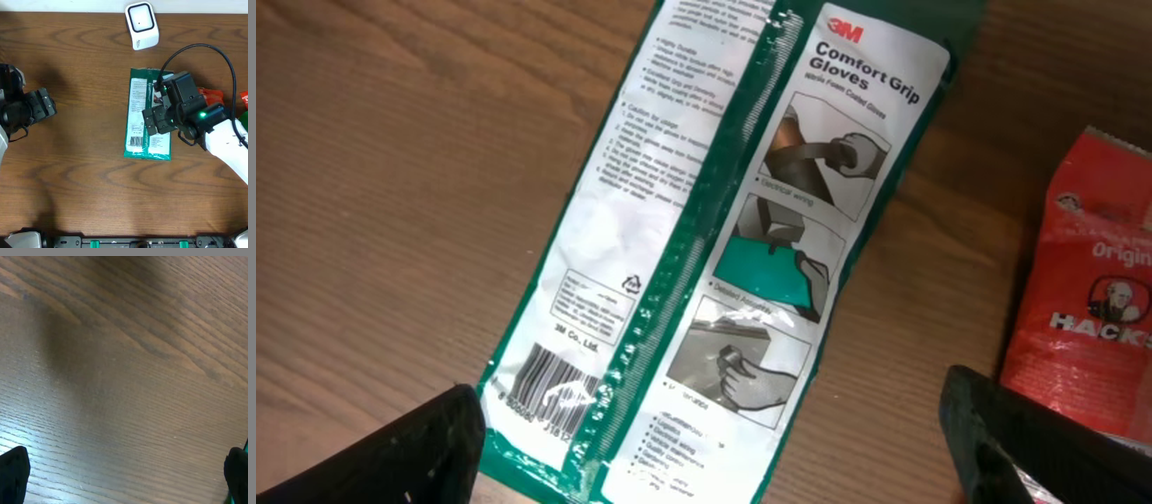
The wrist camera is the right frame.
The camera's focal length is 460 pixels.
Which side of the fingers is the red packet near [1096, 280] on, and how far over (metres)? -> 0.142 metres to the right.
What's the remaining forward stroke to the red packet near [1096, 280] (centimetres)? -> 7.2 centimetres.
